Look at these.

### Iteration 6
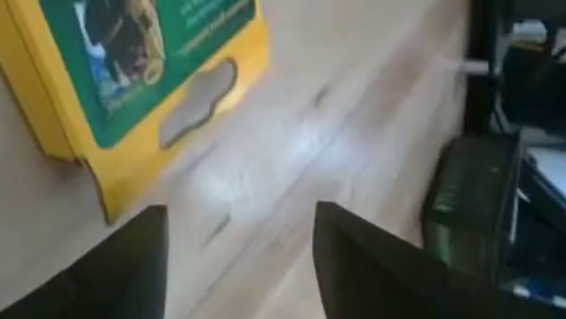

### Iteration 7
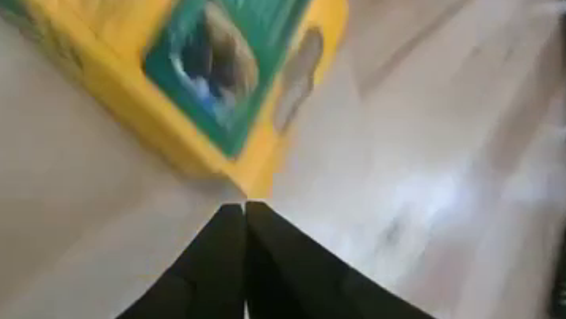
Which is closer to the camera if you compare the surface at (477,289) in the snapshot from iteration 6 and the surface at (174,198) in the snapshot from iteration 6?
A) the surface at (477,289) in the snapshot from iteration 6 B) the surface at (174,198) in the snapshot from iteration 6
A)
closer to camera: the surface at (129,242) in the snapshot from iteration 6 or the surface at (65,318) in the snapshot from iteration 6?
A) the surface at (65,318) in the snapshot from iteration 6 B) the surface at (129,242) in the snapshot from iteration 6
A)
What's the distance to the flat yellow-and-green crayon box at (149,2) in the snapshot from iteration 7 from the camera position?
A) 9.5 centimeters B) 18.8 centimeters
A)
